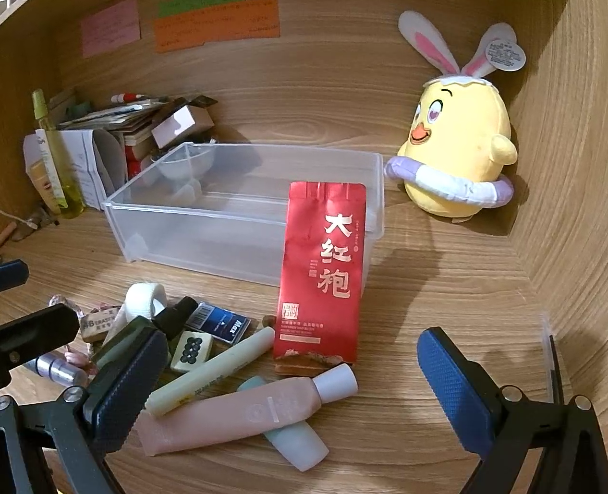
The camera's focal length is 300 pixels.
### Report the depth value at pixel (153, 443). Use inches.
~5.4 in

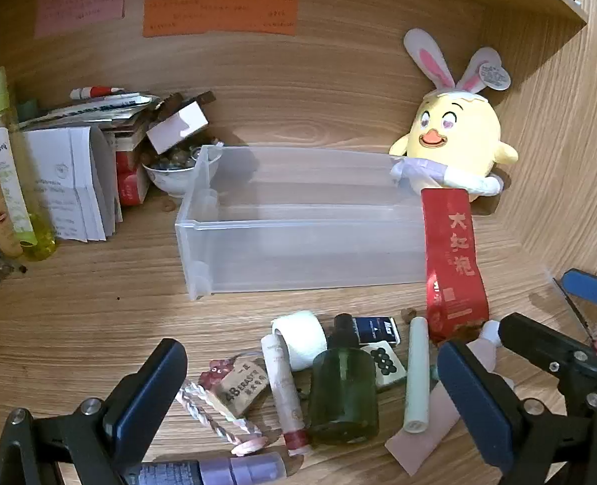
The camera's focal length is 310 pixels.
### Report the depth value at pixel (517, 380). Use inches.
~7.6 in

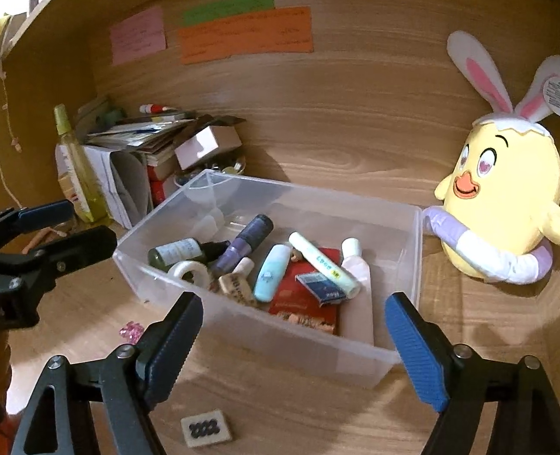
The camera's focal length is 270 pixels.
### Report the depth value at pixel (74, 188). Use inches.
~13.4 in

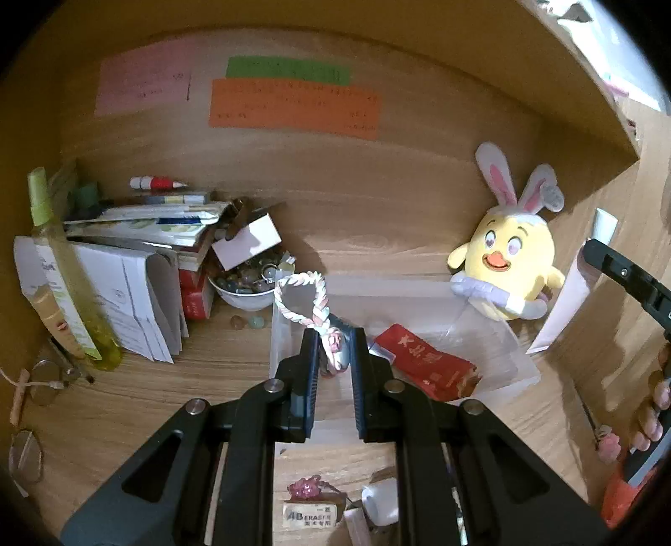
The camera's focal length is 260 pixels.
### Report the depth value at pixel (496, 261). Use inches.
~12.5 in

